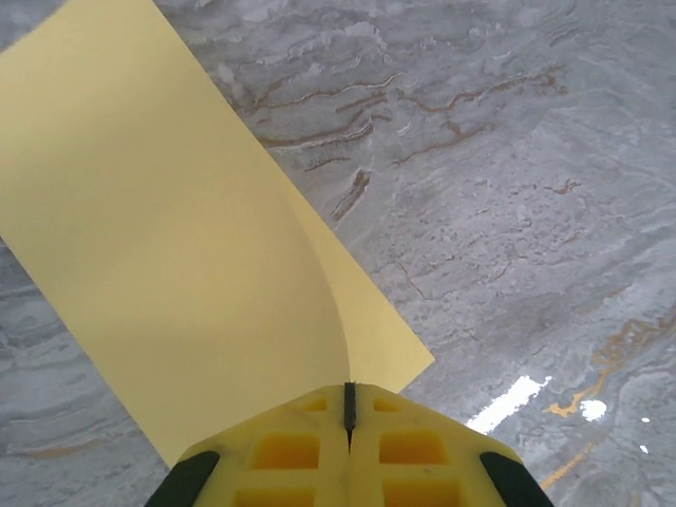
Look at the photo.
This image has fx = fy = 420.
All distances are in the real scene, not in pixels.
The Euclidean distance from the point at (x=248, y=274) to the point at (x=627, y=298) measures 6.0 inches.
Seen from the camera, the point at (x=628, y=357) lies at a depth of 6.4 inches.
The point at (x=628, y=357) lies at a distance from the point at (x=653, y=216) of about 2.4 inches.
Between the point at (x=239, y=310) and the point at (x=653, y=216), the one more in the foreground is the point at (x=239, y=310).
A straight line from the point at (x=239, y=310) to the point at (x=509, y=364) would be 4.1 inches long.
